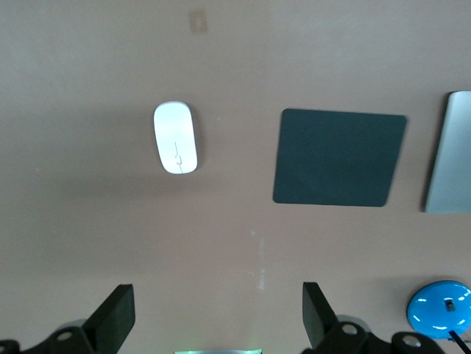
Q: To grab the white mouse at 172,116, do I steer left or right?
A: Should be left.
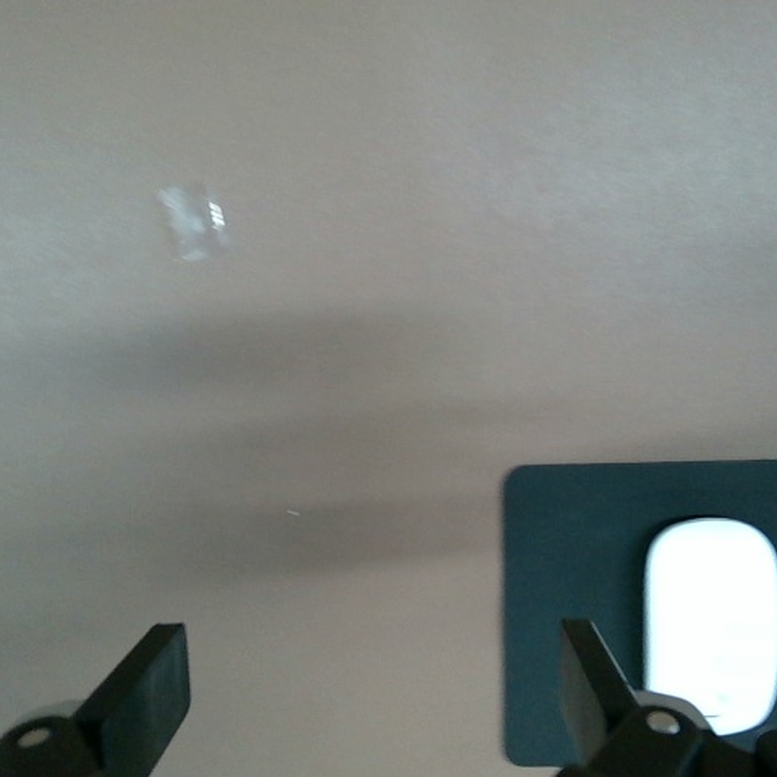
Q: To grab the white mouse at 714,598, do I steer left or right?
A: Should be right.
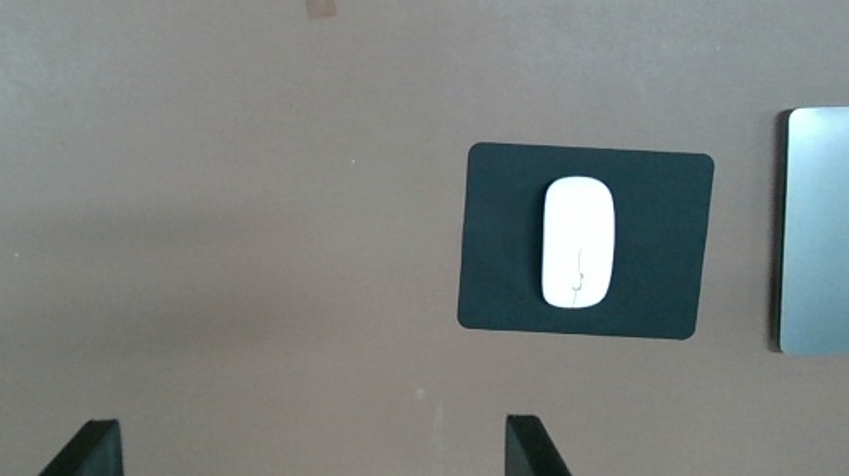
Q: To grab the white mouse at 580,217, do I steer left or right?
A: Should be right.
